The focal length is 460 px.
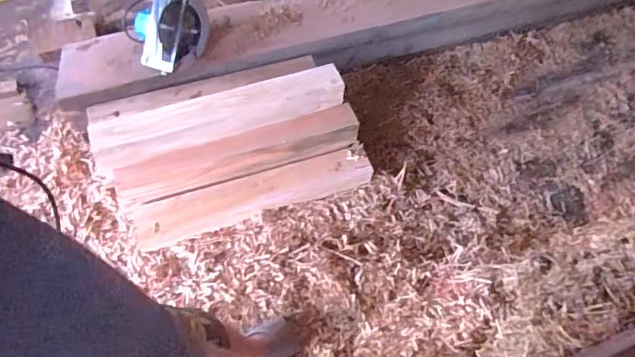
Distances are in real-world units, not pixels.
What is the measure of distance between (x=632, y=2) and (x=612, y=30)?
22.5cm

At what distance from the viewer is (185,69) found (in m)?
1.479

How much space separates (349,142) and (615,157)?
1046mm

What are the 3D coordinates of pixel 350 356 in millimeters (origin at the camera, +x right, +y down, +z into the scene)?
(90, 491, 1274)

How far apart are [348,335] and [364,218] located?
0.375 meters

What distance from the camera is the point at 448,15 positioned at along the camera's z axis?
1.709 m

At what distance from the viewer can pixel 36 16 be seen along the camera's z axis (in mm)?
1896

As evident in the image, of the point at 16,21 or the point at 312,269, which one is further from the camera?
the point at 16,21

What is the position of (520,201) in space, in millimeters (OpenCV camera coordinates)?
(701, 81, 1601)

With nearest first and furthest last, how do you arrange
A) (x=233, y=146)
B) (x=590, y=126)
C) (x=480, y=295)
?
(x=480, y=295) → (x=233, y=146) → (x=590, y=126)

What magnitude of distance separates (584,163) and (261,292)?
127.0cm

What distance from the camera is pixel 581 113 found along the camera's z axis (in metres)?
1.847

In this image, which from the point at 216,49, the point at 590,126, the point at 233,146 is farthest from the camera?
the point at 590,126

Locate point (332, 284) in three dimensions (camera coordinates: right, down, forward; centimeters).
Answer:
(4.5, 31.5, 137.7)

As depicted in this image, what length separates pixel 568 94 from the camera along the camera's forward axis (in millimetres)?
1896

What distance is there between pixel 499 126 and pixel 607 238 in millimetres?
633

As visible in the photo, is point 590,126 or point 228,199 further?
point 590,126

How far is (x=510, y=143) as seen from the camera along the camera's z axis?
1.739m

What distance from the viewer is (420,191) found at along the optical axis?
1.589 metres

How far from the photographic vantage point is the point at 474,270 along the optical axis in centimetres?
128.9

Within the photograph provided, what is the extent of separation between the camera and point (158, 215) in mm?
1401

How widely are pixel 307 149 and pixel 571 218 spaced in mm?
932

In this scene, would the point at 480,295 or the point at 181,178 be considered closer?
the point at 480,295
